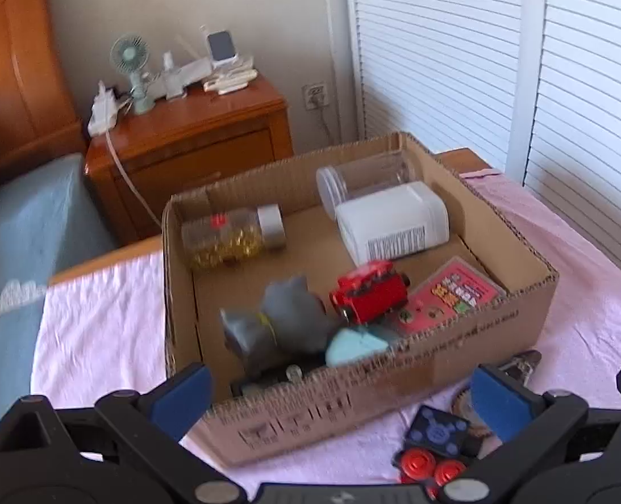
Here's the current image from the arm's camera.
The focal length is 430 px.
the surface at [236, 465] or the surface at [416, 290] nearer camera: the surface at [236, 465]
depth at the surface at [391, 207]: 0.351 metres
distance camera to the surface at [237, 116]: 0.898 metres
